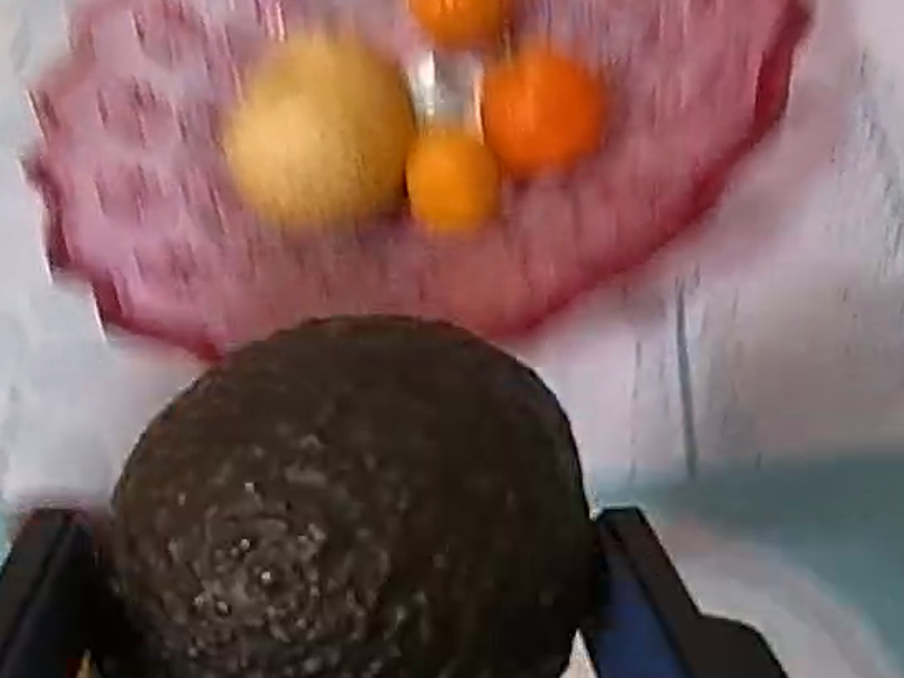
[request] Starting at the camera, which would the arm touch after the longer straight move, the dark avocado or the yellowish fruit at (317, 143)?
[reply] the yellowish fruit
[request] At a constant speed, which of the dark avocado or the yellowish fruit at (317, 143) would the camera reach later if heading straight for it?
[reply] the yellowish fruit
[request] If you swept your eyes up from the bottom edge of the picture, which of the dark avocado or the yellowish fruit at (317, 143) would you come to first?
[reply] the dark avocado
